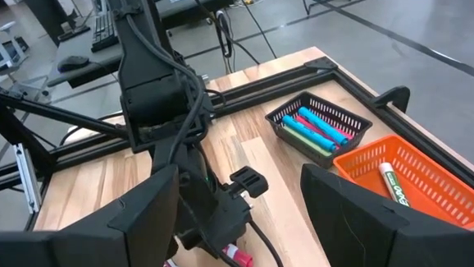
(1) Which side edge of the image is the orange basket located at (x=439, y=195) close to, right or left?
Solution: right
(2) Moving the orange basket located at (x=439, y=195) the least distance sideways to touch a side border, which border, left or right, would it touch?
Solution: right
